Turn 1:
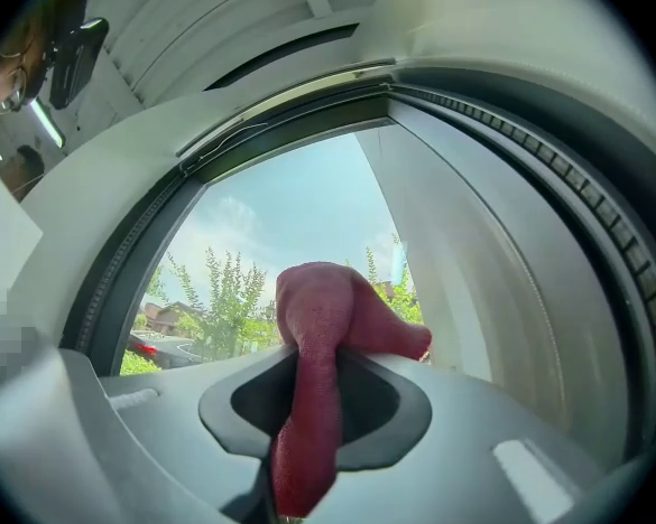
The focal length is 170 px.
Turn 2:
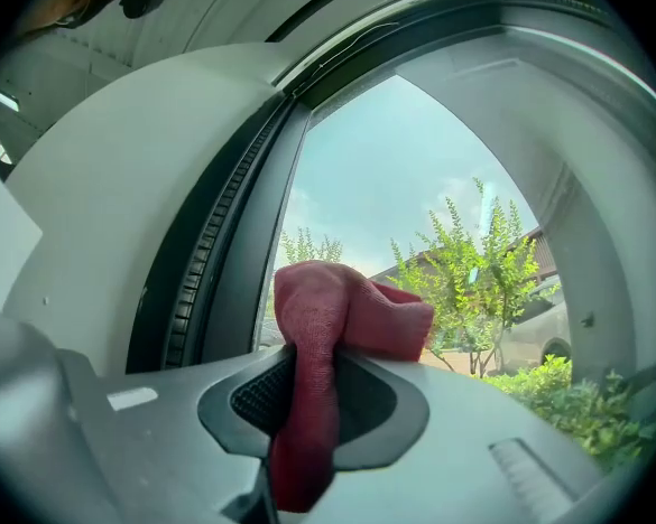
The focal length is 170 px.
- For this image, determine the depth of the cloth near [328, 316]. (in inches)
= 3.9
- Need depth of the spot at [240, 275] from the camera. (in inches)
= 7.0
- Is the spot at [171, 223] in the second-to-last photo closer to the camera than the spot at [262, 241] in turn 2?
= no
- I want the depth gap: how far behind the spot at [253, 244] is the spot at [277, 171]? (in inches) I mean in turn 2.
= 2.4
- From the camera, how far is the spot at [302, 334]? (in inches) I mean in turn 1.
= 3.8
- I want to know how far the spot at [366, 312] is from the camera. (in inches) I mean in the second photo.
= 4.0
